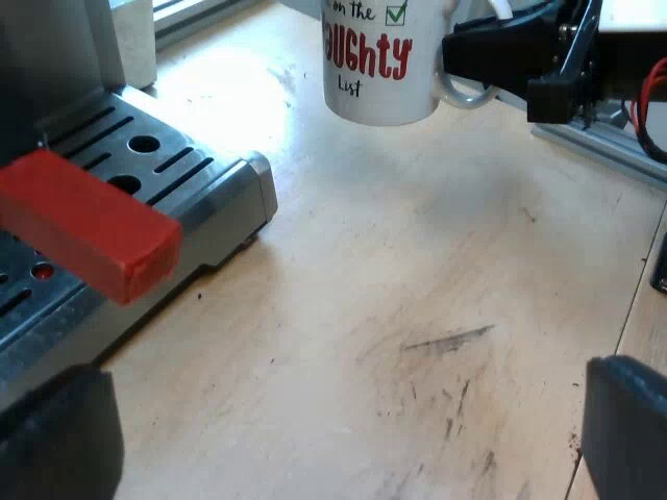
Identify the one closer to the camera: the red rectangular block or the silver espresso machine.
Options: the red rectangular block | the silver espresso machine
the red rectangular block

